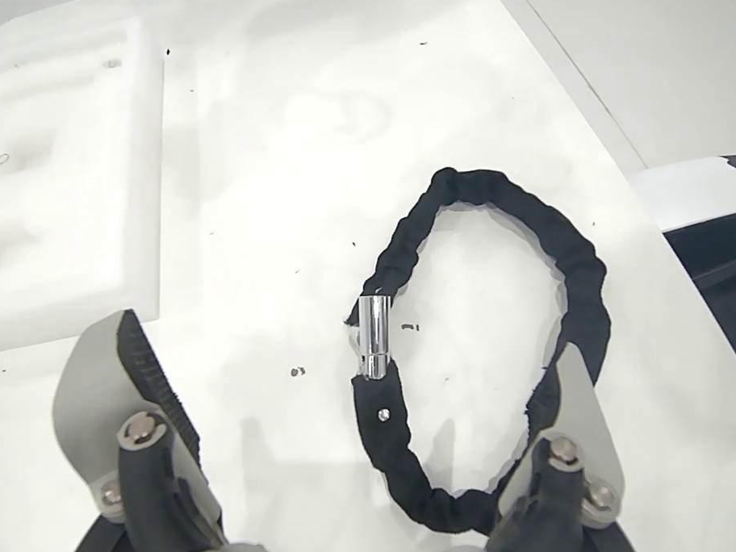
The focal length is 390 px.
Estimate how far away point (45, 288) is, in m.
0.241
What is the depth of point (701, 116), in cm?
116.2
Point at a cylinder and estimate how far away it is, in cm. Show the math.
Pixel: (373, 337)
Edge pixels: (374, 295), (374, 379)
Apparent size = 379 - 295 = 84 px
Actual size ≈ 5.0 cm
Depth = focal length * actual size / apparent size = 390 * 5.0 / 84 = 23.2 cm
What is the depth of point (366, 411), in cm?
22.5
